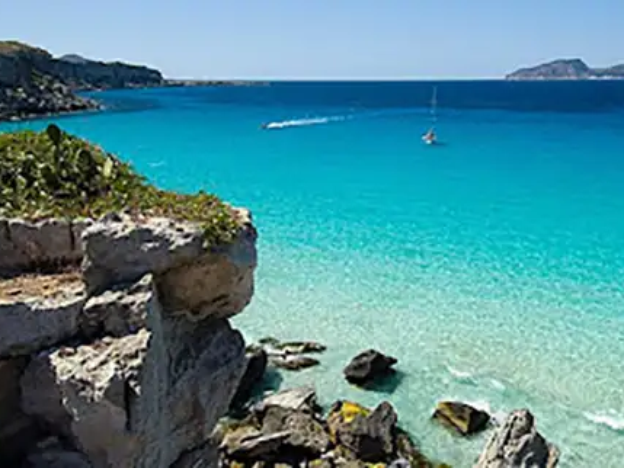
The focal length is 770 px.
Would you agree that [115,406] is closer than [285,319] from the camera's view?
Yes

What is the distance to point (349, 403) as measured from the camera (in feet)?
56.9

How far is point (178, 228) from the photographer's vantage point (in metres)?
8.88

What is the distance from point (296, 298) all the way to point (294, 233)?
9943mm

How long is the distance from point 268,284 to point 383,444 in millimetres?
12999

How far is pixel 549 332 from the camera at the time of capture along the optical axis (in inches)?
845

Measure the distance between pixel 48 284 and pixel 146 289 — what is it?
114cm

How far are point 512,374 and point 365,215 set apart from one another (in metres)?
20.3

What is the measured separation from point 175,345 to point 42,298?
5.68 feet

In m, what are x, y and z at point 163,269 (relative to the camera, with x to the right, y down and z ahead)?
(-1.66, 0.40, 8.90)

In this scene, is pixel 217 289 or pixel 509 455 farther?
pixel 509 455

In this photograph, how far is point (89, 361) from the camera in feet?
26.8

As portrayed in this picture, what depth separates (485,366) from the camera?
19712 millimetres

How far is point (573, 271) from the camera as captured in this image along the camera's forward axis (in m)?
27.5

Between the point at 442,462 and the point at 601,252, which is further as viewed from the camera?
the point at 601,252

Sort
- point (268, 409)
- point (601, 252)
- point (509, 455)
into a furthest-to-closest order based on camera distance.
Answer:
1. point (601, 252)
2. point (268, 409)
3. point (509, 455)

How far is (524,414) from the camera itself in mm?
14066

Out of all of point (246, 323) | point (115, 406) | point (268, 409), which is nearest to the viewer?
point (115, 406)

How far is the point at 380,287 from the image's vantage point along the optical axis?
26.2 metres

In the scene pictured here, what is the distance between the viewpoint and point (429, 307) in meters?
24.1

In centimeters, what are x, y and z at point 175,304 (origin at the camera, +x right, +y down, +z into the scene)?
(-163, 85, 948)

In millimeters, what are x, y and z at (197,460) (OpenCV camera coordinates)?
(-1470, 2931, 10156)

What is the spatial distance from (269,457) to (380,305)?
34.6 ft
